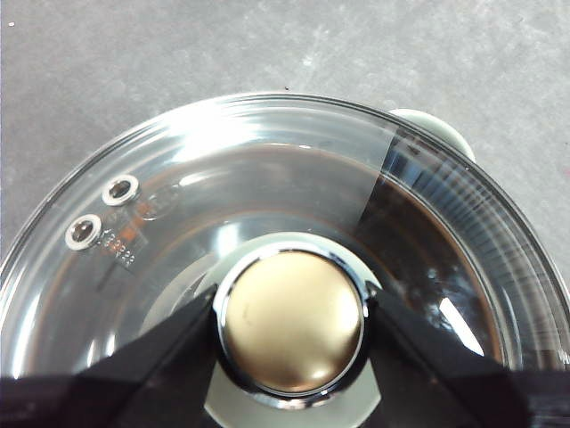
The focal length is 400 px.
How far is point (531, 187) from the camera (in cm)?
36.7
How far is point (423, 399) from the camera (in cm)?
9.0
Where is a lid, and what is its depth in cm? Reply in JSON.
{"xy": [216, 174], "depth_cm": 19.8}
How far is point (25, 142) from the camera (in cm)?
34.7
